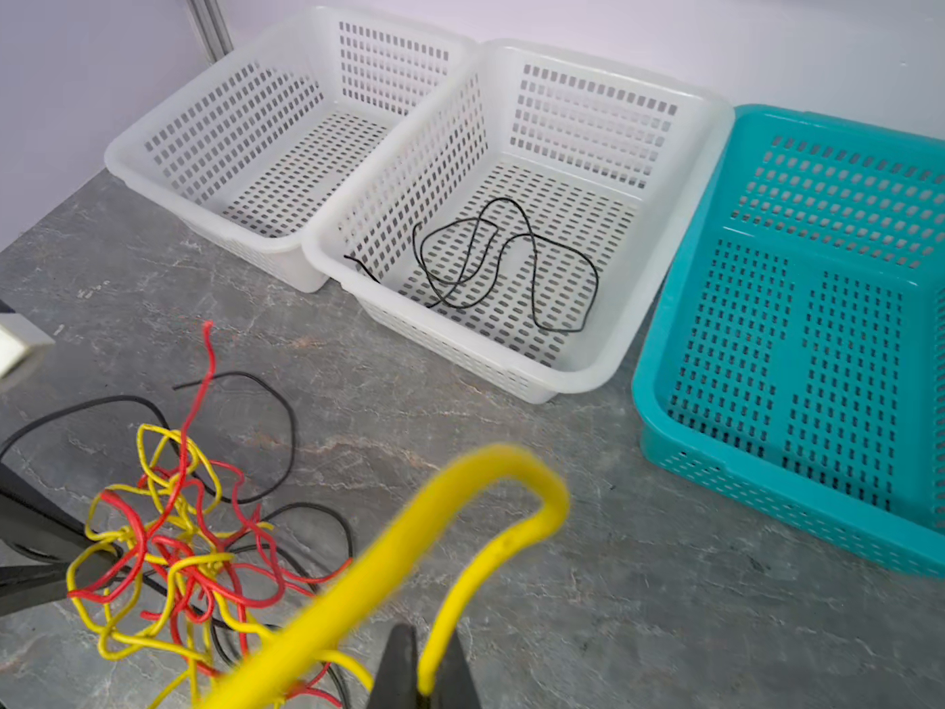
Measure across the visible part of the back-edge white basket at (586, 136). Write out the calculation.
True span ≈ 26.8 cm
Edges: (396, 128), (665, 272)
Span in the image = √((665 - 396)² + (272 - 128)²) = 305 px
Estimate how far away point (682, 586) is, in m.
0.333
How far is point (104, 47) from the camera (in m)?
0.620
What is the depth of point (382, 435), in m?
0.406
